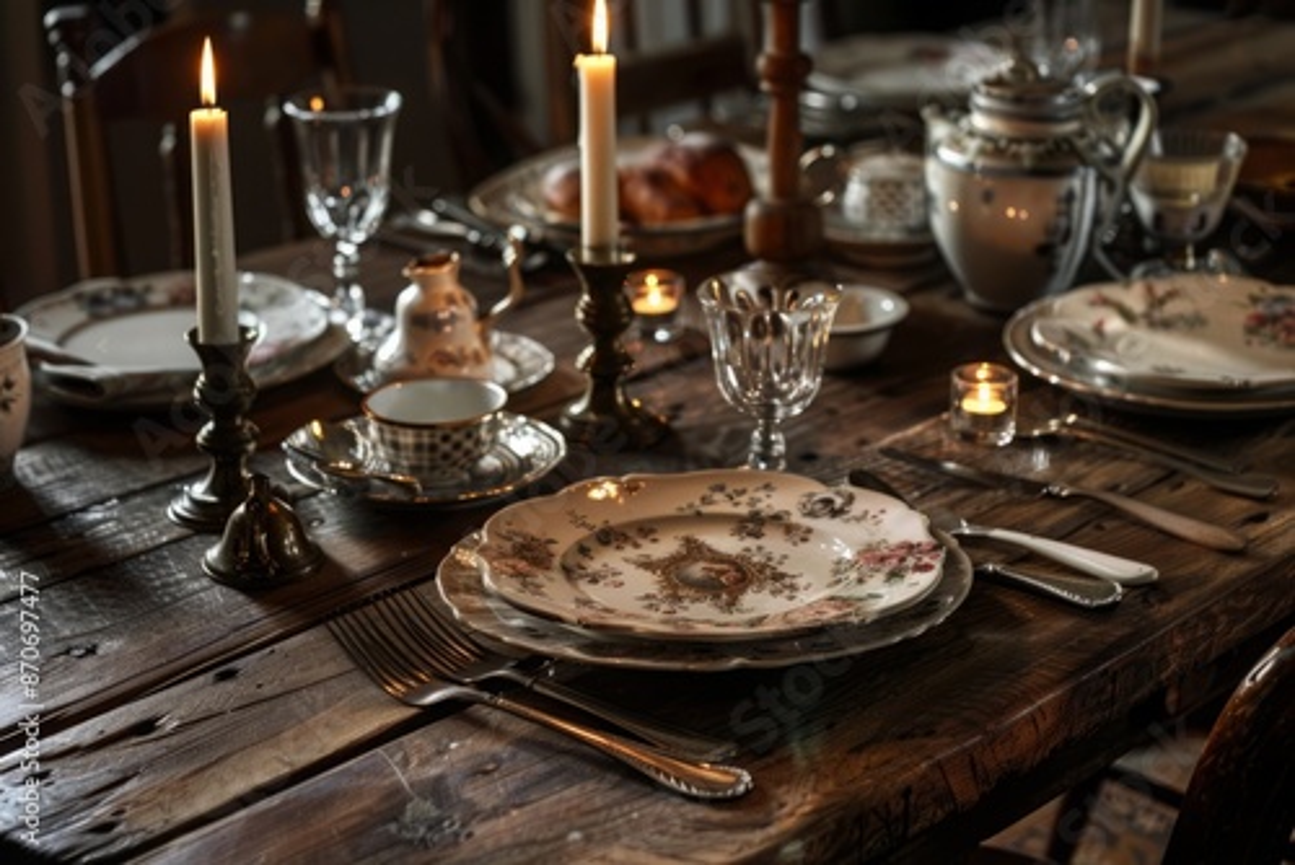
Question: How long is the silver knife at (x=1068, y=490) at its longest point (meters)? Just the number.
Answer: 0.21

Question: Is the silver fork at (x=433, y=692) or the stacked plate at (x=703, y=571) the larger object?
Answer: stacked plate

